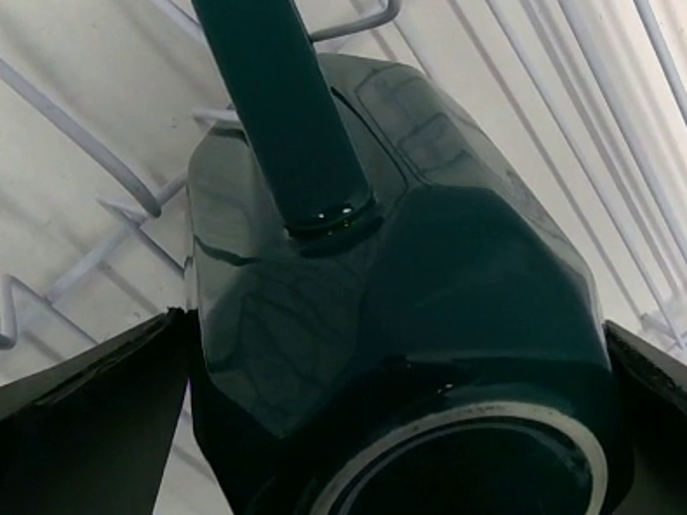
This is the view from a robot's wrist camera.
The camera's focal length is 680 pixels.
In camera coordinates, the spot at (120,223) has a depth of 20.5 centimetres.
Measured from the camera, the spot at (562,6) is 23.2 centimetres away.
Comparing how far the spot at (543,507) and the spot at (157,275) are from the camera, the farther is the spot at (157,275).
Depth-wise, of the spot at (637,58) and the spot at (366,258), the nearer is the spot at (366,258).
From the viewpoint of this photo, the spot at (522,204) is 11.0 centimetres away.
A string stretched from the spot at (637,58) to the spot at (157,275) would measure 19.1 centimetres.
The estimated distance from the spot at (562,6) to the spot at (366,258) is 17.5 centimetres.
